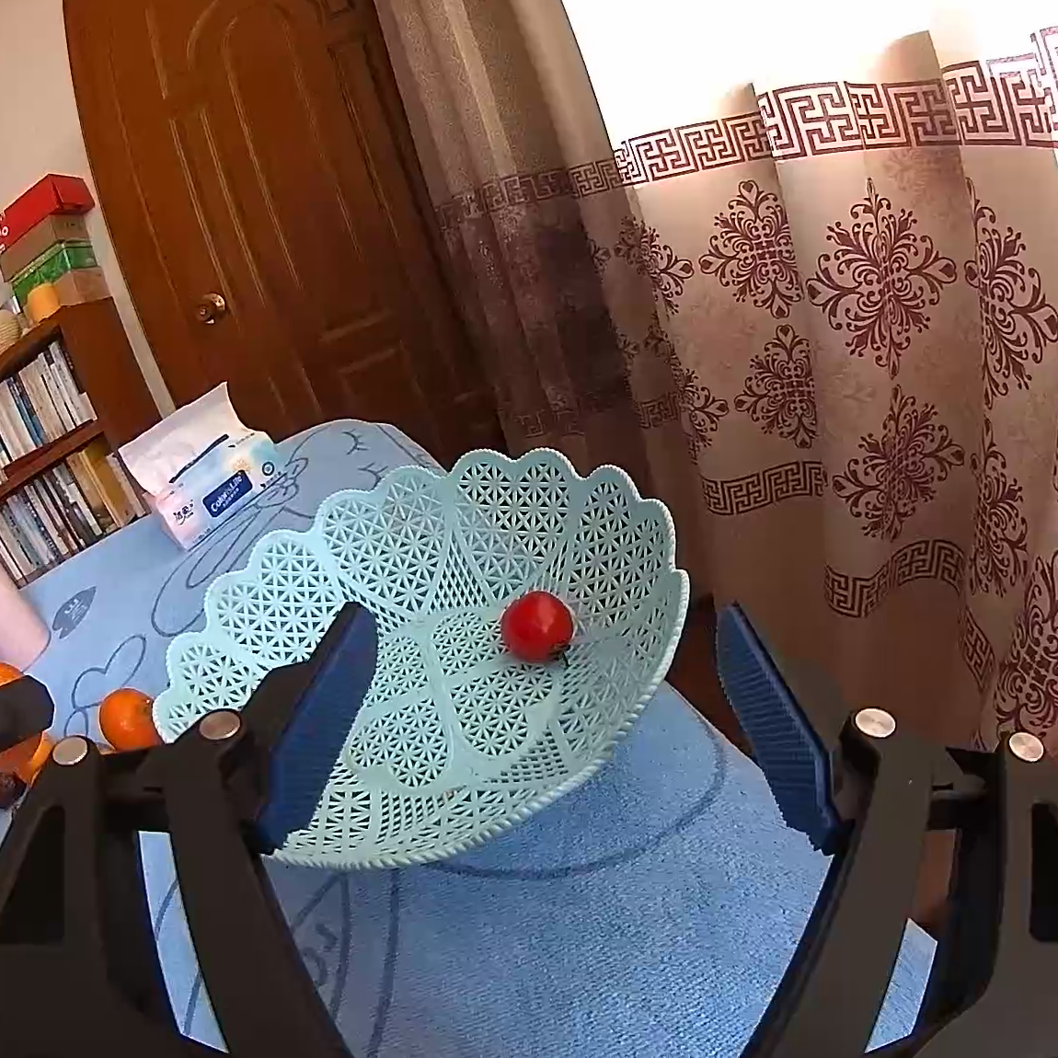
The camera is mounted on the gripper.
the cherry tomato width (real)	3 cm
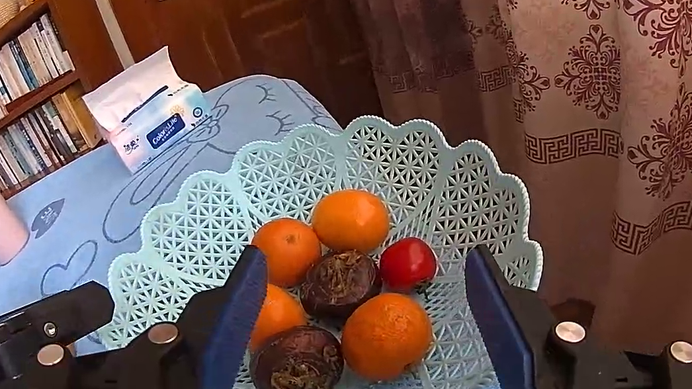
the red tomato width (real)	3 cm
